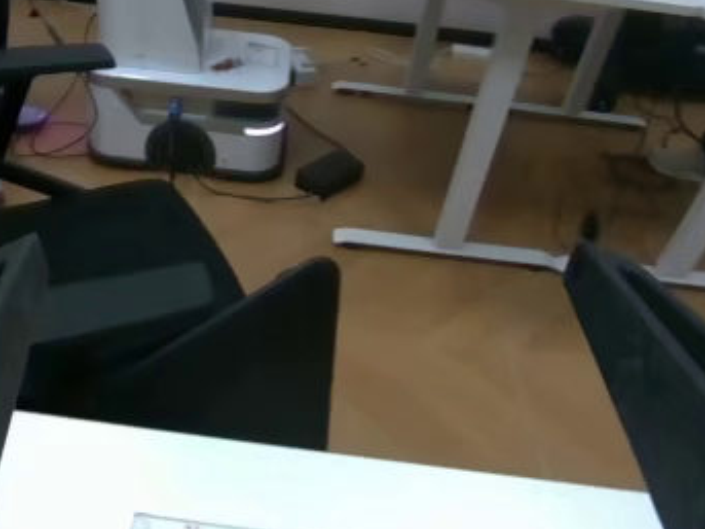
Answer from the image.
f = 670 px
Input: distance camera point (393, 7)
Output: 3113 millimetres
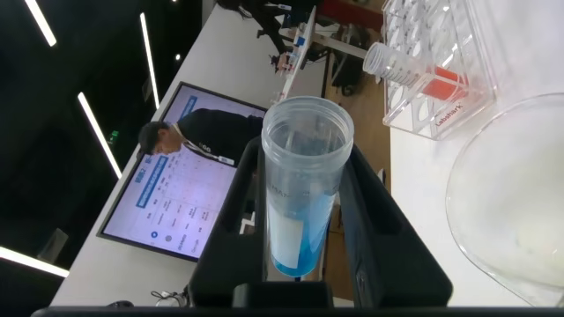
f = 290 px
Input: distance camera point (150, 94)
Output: 5049 millimetres
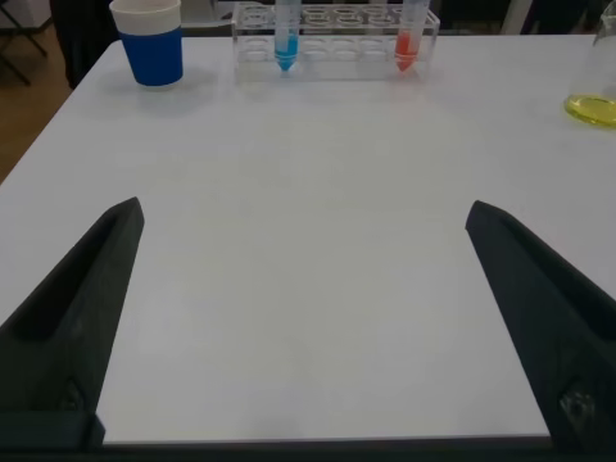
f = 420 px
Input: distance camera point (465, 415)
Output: 229 millimetres
